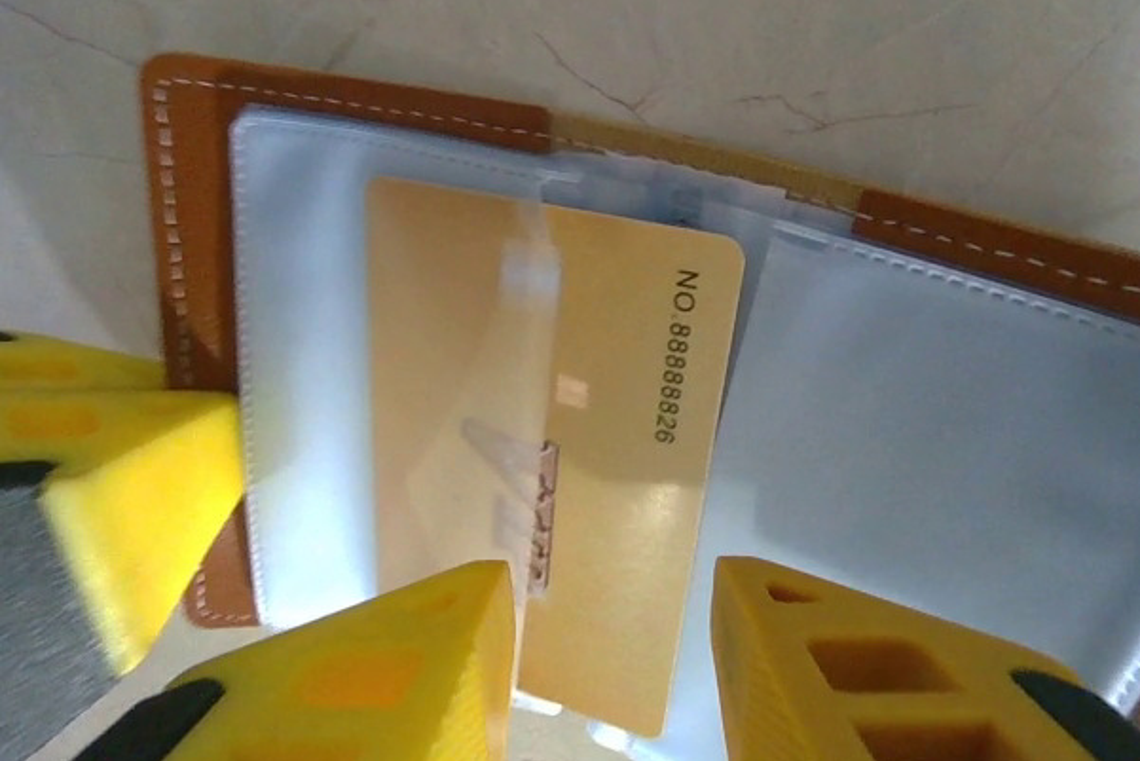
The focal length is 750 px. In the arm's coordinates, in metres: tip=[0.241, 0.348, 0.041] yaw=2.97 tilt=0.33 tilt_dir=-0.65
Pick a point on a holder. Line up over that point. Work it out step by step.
Holder: pixel (192, 111)
Going straight down, the gripper lands at: (643, 528)
Error right in the image ≈ -0.067 m
Error up in the image ≈ 0.059 m
Image right, in the arm's axes = (cos(yaw), sin(yaw)) = (cos(2.97), sin(2.97)) = (-0.985, 0.171)
Image up, in the arm's axes = (-sin(yaw), cos(yaw)) = (-0.171, -0.985)
Move = error right * image right + error up * image up = -0.067 * (-0.985, 0.171) + 0.059 * (-0.171, -0.985) = (0.056, -0.070) m
Target = tip + move = (0.241, 0.348) + (0.056, -0.070) = (0.297, 0.278) m
Distance to move = sqrt(0.056^2 + (-0.070)^2) = 0.090 m
Lined up before the move (within 0.02 m)? 0.090 >= 0.02, so no
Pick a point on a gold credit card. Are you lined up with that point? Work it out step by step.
Gold credit card: pixel (607, 433)
Going straight down, the gripper lands at: (643, 528)
Error right in the image ≈ -0.006 m
Error up in the image ≈ 0.015 m
Image right, in the arm's axes = (cos(yaw), sin(yaw)) = (cos(2.97), sin(2.97)) = (-0.985, 0.171)
Image up, in the arm's axes = (-sin(yaw), cos(yaw)) = (-0.171, -0.985)
Move = error right * image right + error up * image up = -0.006 * (-0.985, 0.171) + 0.015 * (-0.171, -0.985) = (0.003, -0.016) m
Target = tip + move = (0.241, 0.348) + (0.003, -0.016) = (0.244, 0.332) m
Distance to move = sqrt(0.003^2 + (-0.016)^2) = 0.016 m
Lined up (within 0.02 m)? 0.016 < 0.02, so yes
